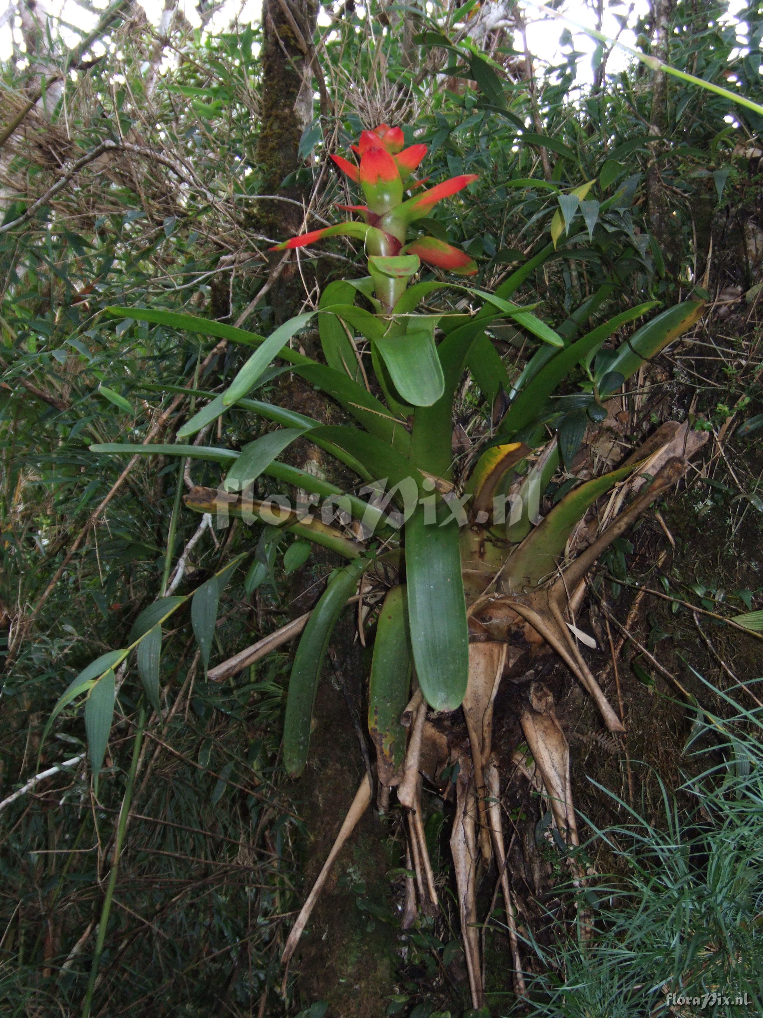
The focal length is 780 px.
- Looking at the bromeliad plant near (446, 510), how wide is it?
- 60.5 centimeters
- Estimate the true distance between the green leaf near (314, 665) and the bromeliad plant near (446, 510).
- 22.6 centimeters
- Need the bromeliad plant near (446, 510)'s length.
- 95.7 centimeters
